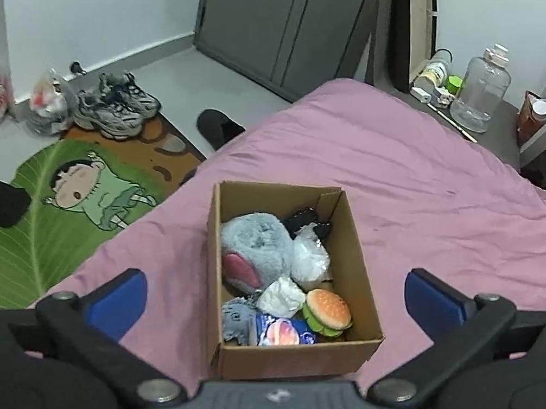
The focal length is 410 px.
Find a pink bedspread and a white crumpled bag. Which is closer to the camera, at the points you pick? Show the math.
Pink bedspread: at (445, 183), depth ~ 69.7 cm
White crumpled bag: at (309, 256), depth ~ 44.2 cm
Comparison: 44.2 < 69.7
Closer to the camera: white crumpled bag
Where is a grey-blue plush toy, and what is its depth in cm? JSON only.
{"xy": [252, 248], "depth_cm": 42.7}
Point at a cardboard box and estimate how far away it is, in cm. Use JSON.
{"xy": [363, 292], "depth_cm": 40.4}
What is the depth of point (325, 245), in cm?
52.0
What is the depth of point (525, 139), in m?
0.959
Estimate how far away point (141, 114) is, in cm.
126.6
